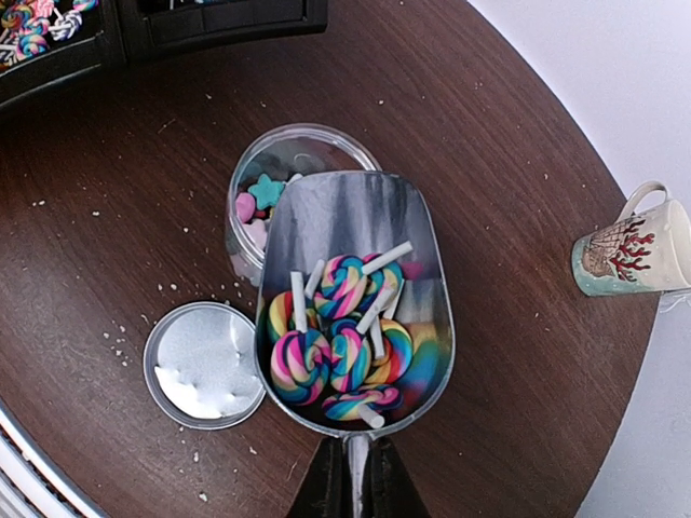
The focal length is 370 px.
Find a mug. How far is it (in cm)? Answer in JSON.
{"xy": [639, 254], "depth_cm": 28.9}
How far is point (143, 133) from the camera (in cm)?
24.6
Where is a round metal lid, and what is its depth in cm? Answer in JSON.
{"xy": [202, 380], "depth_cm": 22.7}
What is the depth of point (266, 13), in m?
0.178
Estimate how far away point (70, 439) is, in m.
0.183
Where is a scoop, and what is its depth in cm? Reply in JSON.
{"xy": [358, 213], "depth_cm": 13.6}
